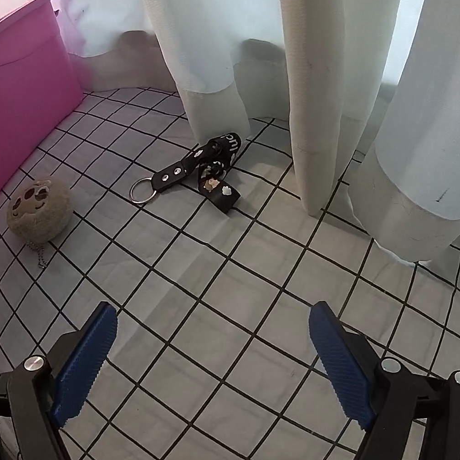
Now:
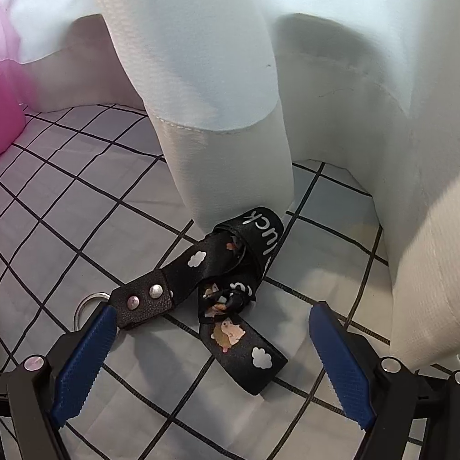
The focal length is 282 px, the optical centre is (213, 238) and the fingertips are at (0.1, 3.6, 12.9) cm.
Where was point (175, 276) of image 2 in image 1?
[187, 163]
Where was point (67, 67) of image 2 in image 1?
[117, 61]
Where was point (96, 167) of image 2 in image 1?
[141, 122]
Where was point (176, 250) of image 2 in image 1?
[189, 154]
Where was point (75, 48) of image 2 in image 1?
[123, 50]
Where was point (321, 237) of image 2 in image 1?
[265, 150]
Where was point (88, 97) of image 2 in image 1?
[129, 82]
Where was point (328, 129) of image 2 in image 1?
[274, 98]
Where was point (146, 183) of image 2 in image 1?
[172, 128]
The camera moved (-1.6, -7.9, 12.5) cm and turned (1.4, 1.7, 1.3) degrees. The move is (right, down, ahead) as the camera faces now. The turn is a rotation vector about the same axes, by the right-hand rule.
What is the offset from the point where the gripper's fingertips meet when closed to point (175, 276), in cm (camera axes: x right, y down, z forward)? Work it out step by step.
Match in image 1: (187, 163)
Lens distortion: small
Without the rotation = (187, 163) rotated by (-1.4, -1.7, -1.3) degrees = (177, 171)
Parallax in y = 171 - 276 = -105 px
Pixels from centre = 171 - 238 = -67 px
Depth = (focal length * move down - pixels from centre * move ahead) / parallax = (282 * (-7.9) - (-67) * 12.5) / (-105) = (-2227.8 - (-837.5)) / (-105) = -1390.3 / (-105) = 13.2 cm
Right of the camera = (x - centre x) * depth / focal length = (175 - 213) * 13.2 / 282 = -1.8 cm
Down from the camera = (y - centre y) * depth / focal length = (276 - 238) * 13.2 / 282 = 1.8 cm
From the fingertips = (right, down, depth) - fingertips = (-1.8, 1.8, 13.2) - (0.1, 3.6, 12.9) = (-1.9, -1.8, 0.3) cm
Between the fingers? maybe
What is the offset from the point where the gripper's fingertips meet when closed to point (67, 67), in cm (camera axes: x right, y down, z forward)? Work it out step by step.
Match in image 1: (117, 61)
Lens distortion: too large to triangulate
Estimated depth ≈ 19.6 cm
Right of the camera ≈ -13.4 cm
Down from the camera ≈ -15.7 cm
From the fingertips = (right, down, depth) - fingertips = (-13.4, -15.7, 19.6) - (0.1, 3.6, 12.9) = (-13.5, -19.3, 6.7) cm
Between the fingers? no
